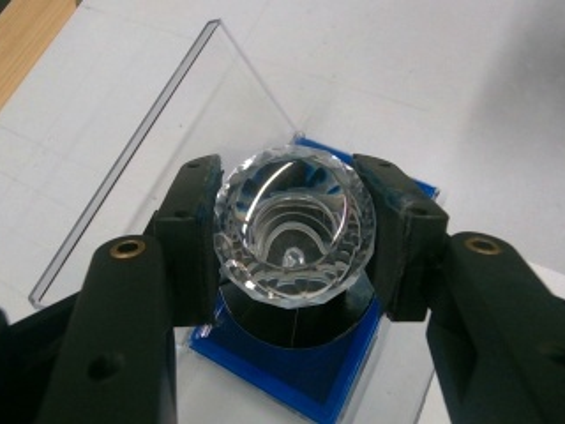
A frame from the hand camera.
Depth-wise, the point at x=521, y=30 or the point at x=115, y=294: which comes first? the point at x=115, y=294
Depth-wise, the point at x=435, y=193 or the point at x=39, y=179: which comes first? the point at x=435, y=193
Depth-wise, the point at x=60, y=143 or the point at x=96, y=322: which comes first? the point at x=96, y=322
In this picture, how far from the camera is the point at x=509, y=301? about 6.5 centimetres
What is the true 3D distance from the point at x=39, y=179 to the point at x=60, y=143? about 2.9 centimetres
